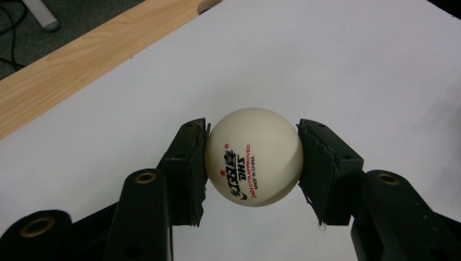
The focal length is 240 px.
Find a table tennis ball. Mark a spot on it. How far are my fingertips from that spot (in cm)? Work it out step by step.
Where the fingertips would meet: at (250, 146), depth ≈ 11.4 cm
Table tennis ball: at (253, 150), depth ≈ 8.3 cm
Forward = object depth - fingertip depth = 8.3 - 11.4 = -3.1 cm
Right of the fingertips ≈ -0.1 cm
Down from the fingertips ≈ 0.0 cm
Straight-line distance = √(forward² + right² + down²) = √((-3.1)² + (-0.1)² + 0.0²) = 3.1 cm
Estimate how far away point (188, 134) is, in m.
0.09
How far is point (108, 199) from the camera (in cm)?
23.6
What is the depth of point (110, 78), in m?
0.29
